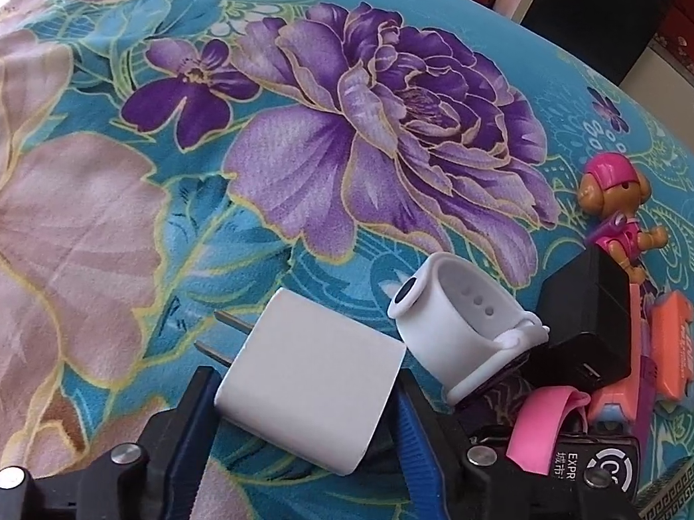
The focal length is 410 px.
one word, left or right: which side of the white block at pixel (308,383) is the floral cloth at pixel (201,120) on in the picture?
Left.
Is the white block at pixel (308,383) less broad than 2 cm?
No.
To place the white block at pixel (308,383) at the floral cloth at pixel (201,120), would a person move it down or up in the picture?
Up.
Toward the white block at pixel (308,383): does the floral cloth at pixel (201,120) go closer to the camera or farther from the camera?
Closer.
